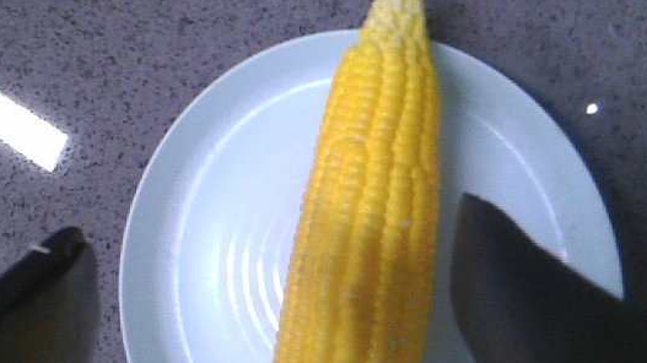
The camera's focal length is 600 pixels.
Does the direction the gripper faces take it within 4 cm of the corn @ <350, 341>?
no
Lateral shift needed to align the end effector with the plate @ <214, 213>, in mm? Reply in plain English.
Lining my fingers up with the plate @ <214, 213> takes a sideways move of 26 mm left.
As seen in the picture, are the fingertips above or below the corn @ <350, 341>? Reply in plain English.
The fingertips appear above the corn @ <350, 341> in the picture.
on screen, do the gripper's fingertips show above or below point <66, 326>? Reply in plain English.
In the photo, the gripper's fingertips are above point <66, 326>.
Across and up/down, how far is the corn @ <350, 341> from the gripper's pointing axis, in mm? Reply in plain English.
The sideways and vertical offset from the gripper's axis to the corn @ <350, 341> is 22 mm right and 60 mm down.
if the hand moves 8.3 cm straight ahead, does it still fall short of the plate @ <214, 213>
yes
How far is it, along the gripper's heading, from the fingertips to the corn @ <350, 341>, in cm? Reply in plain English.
In the pointing direction, the distance still to close between the jaws and the corn @ <350, 341> is 4.7 cm.
